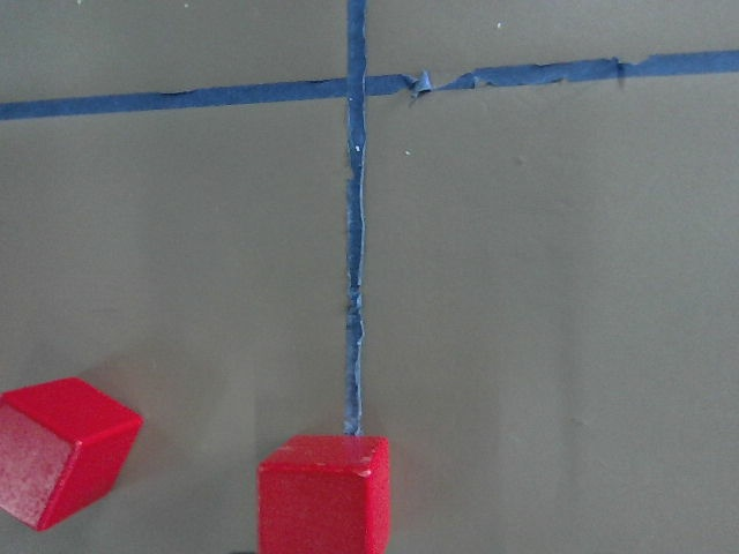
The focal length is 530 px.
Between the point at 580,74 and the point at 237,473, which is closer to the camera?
the point at 580,74

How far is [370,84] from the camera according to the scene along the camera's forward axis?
27.1 centimetres

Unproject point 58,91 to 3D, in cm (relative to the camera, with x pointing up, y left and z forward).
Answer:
(10.5, 17.8, 30.4)

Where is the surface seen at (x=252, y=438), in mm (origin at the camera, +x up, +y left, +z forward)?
(-84, 62, 277)

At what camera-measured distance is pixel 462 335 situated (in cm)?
26.0

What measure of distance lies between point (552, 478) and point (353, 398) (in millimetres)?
101

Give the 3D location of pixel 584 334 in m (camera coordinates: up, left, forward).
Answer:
(-0.028, -0.100, 0.250)

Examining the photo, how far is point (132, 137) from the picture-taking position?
294 millimetres

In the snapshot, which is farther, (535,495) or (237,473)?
(237,473)

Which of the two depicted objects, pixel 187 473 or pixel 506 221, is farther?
pixel 187 473

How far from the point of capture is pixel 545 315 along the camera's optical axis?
25.3cm

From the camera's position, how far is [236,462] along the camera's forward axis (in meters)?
0.278

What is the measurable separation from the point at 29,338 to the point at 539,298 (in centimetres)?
27.9

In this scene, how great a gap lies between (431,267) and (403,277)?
0.048 ft

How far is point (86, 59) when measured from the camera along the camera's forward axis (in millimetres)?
301

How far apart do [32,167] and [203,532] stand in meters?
0.225

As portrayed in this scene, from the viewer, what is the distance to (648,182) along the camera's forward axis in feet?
0.811

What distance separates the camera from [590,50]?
0.831 ft

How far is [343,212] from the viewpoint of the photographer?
10.71 inches

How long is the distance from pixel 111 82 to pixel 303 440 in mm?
222

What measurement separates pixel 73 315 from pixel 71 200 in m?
0.065
